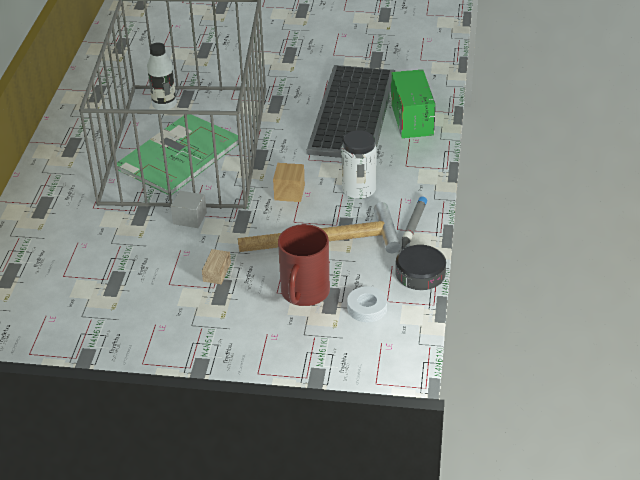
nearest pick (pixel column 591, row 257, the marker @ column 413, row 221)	marker @ column 413, row 221
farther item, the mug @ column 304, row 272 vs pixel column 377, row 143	pixel column 377, row 143
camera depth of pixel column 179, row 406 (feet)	5.6
